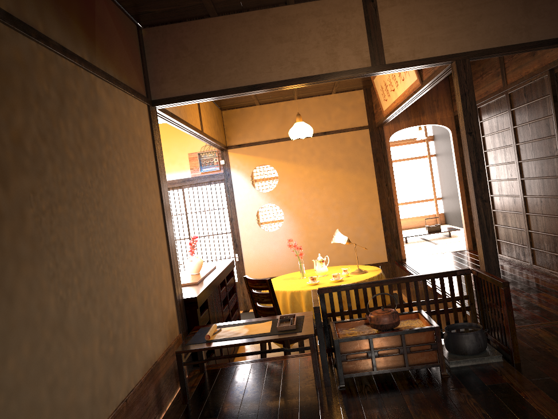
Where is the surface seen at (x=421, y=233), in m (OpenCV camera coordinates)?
(2.70, 0.44, 9.67)

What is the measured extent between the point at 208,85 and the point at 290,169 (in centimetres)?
395

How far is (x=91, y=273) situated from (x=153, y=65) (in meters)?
1.95

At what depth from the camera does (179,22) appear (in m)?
3.74

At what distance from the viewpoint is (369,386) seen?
309cm

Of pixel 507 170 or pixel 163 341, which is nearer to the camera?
pixel 163 341

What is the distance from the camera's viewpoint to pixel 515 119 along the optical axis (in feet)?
18.1

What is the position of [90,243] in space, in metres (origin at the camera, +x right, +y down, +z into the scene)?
(-0.89, 0.16, 2.40)

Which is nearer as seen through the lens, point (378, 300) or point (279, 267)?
point (378, 300)

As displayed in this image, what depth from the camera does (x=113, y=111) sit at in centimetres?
295

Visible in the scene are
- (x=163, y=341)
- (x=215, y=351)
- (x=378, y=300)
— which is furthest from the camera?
(x=378, y=300)

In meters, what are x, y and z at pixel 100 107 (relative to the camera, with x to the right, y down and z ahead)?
(-0.98, -0.56, 2.76)

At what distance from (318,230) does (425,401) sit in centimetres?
491

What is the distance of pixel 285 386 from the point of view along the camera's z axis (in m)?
3.28

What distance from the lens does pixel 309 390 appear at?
10.4 feet

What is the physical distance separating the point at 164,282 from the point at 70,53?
1681mm

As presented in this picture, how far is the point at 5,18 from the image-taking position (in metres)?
1.88

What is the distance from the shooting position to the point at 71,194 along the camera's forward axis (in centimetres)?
227

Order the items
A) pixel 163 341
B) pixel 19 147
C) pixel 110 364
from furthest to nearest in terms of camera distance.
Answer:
pixel 163 341 > pixel 110 364 > pixel 19 147

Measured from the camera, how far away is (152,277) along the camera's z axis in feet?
10.7

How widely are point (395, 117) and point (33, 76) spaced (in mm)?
6171

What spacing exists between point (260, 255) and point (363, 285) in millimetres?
4089

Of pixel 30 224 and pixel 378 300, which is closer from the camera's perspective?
pixel 30 224
